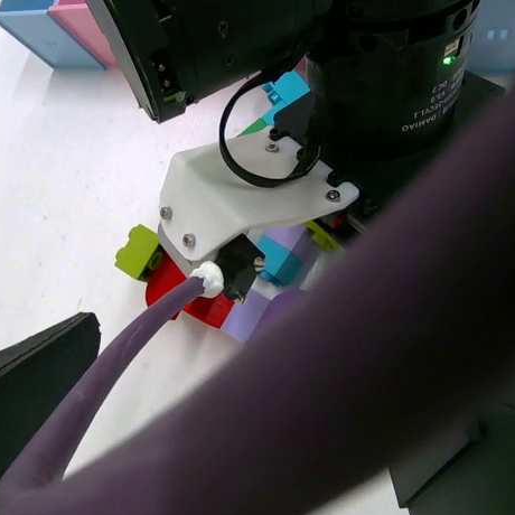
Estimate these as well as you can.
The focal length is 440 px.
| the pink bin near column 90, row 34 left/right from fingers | 12.4 centimeters left. |
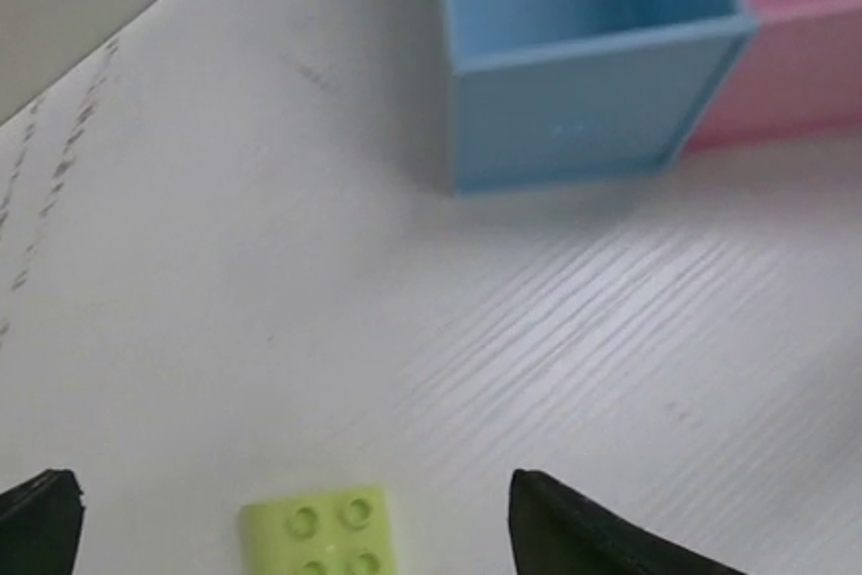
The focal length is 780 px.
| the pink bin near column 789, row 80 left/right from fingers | 14.3 centimeters right. |
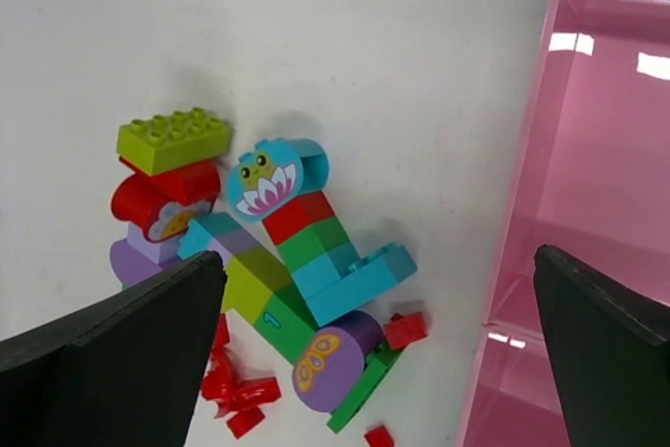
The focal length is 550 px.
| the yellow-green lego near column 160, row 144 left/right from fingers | 13.5 centimeters left. |
